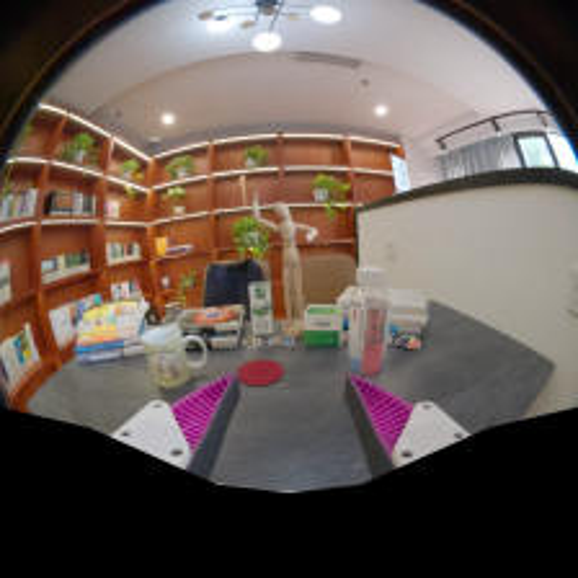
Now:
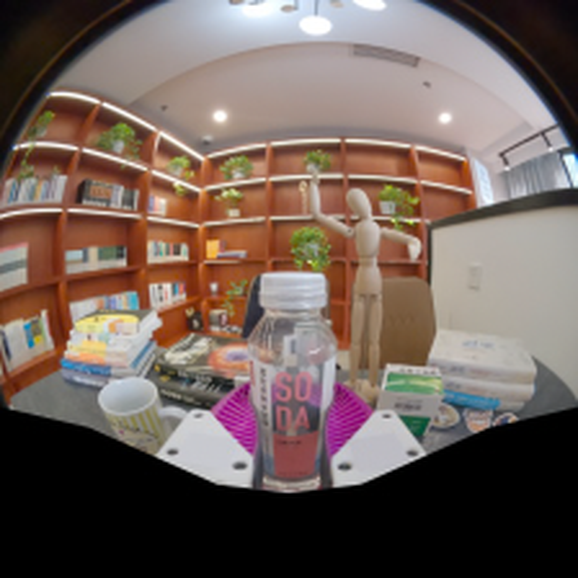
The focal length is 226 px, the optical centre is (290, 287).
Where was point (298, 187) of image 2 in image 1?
[237, 181]
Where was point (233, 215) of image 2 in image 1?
[179, 212]
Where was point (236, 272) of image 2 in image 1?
[184, 265]
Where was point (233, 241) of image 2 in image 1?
[180, 236]
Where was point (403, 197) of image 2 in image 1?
[336, 184]
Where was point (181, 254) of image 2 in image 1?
[134, 253]
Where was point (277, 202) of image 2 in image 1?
[219, 196]
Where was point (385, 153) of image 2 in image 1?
[320, 145]
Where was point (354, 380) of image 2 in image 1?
[292, 319]
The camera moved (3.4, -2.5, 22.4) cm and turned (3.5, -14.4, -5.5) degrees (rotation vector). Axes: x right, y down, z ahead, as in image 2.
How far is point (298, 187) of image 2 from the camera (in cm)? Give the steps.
Match in image 1: (237, 181)
Lens distortion: too large to triangulate
Depth ≈ 218.8 cm
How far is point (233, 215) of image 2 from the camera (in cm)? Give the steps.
Match in image 1: (179, 212)
Lens distortion: too large to triangulate
Depth ≈ 224.3 cm
